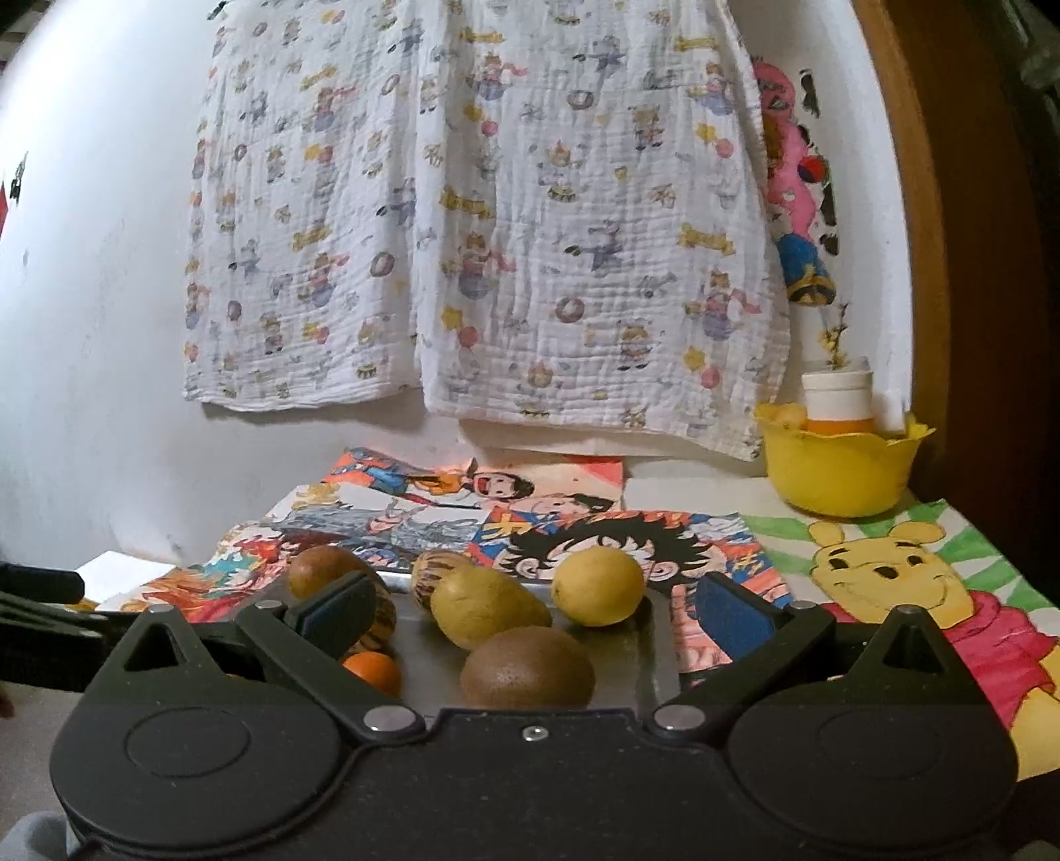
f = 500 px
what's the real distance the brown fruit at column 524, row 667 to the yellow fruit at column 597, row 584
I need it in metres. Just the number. 0.102
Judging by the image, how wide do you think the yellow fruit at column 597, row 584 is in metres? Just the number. 0.060
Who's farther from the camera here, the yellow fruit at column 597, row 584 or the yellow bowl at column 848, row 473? yellow bowl
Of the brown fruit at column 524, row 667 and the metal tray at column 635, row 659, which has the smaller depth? brown fruit
